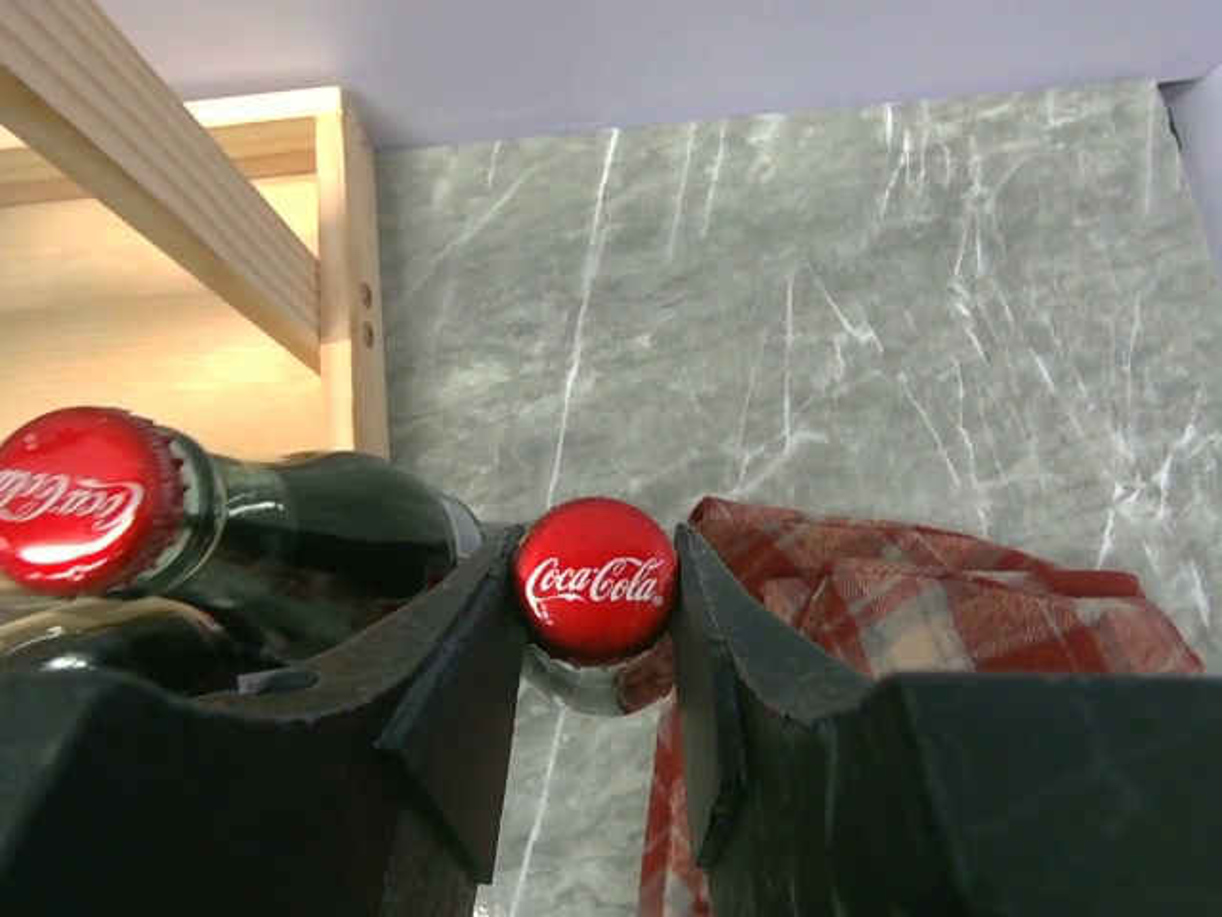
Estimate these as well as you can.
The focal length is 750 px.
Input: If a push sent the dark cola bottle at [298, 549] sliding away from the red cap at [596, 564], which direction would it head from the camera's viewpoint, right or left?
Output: Left.
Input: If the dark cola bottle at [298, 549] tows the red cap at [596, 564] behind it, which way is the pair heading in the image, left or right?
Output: Left.
